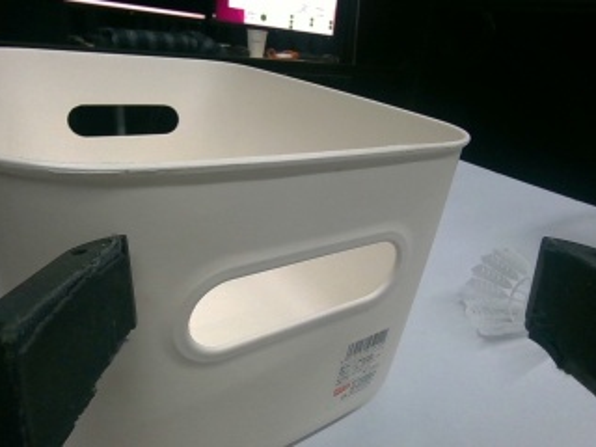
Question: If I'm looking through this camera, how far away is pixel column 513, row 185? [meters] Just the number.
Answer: 0.628

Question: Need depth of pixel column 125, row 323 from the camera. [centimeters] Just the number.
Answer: 8.5

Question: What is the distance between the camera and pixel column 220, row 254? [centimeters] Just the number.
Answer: 11.9

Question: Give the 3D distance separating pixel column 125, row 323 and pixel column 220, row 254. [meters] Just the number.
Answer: 0.038

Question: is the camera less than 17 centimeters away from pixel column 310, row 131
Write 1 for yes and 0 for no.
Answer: 0

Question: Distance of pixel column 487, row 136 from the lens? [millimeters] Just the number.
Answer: 1157

